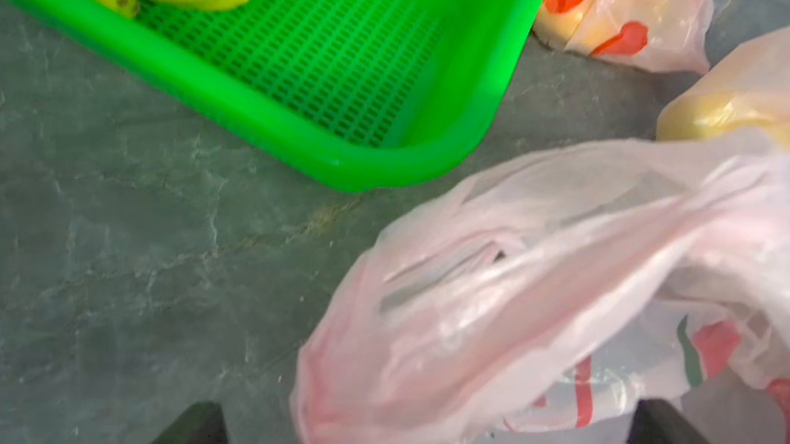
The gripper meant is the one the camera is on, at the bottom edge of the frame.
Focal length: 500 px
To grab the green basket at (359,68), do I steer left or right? left
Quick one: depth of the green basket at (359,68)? approx. 36.5 centimetres
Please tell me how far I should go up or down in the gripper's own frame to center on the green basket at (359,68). down 2.9 centimetres
